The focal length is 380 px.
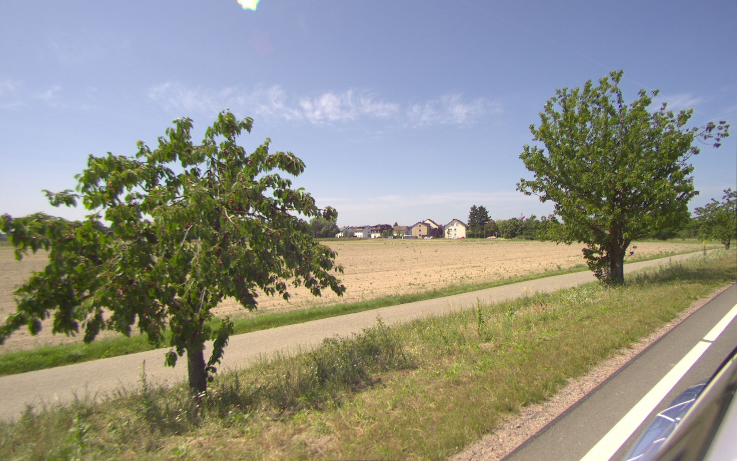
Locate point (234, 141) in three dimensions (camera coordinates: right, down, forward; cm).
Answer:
(-152, -95, 447)

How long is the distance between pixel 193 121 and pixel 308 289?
1461 cm

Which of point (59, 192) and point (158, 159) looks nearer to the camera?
point (59, 192)

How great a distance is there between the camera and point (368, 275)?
2424 cm

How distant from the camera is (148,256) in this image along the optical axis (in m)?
4.55

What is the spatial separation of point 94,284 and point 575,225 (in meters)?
14.7

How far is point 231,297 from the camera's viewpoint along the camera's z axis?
1618 centimetres

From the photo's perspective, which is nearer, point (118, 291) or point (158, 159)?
point (118, 291)

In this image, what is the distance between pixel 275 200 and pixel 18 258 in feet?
8.61

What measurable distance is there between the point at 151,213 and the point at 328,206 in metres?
1.95

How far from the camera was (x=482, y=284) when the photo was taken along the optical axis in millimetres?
19237

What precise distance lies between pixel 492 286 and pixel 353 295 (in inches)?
282

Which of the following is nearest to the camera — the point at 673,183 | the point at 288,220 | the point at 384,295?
the point at 288,220

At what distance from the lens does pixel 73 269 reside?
3747 millimetres

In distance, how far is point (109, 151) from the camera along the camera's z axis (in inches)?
197

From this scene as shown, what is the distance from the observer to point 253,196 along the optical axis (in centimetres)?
475

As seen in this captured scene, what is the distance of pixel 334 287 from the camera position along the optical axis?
19.3 metres

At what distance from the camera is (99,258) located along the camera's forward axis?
4.38 metres

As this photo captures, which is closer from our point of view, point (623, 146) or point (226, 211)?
point (226, 211)

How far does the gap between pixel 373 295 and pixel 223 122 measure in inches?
543

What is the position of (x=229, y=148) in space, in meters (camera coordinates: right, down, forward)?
(-1.55, -0.87, 4.43)

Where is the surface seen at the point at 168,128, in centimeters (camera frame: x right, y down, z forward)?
(-235, -113, 460)

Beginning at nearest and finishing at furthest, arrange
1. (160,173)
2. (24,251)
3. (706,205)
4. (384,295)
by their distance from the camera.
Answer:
(24,251), (160,173), (384,295), (706,205)
